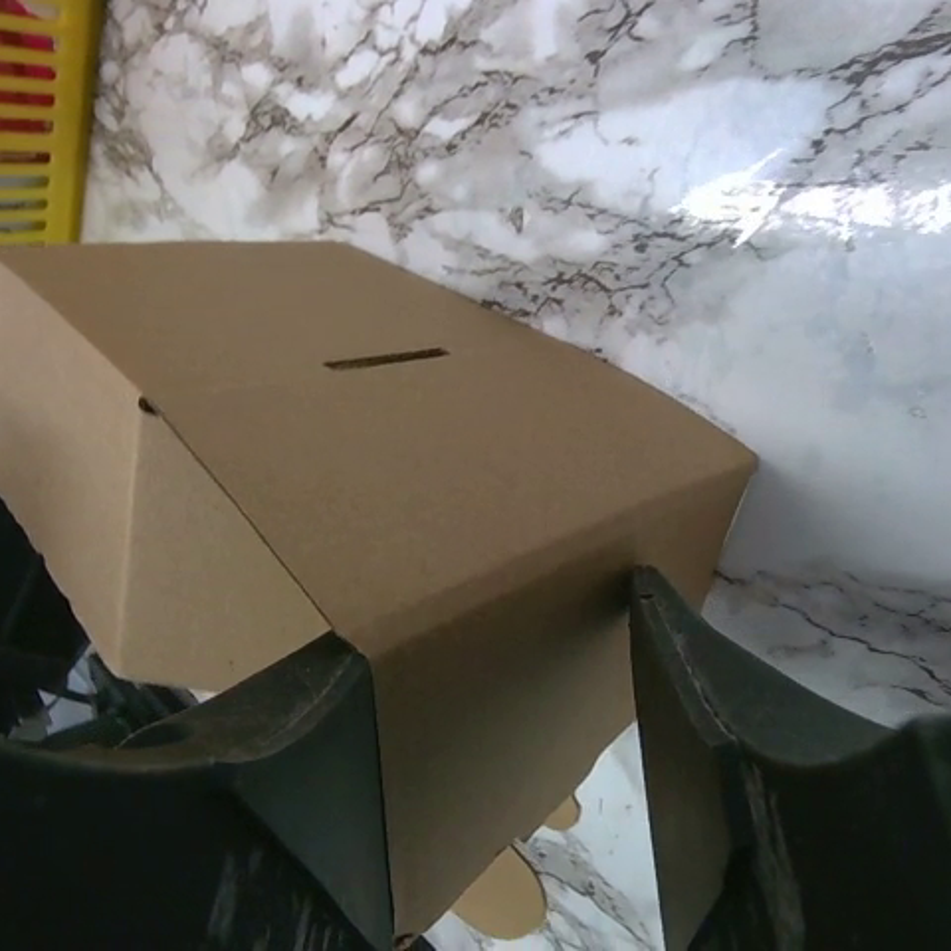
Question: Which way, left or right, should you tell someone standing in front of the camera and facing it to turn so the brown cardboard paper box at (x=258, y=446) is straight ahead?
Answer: Right.

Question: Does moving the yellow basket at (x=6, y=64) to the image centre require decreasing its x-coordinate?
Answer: No.

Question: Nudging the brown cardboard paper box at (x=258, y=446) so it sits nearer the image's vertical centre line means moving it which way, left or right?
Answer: Right.

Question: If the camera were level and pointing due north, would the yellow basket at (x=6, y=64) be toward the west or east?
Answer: West.

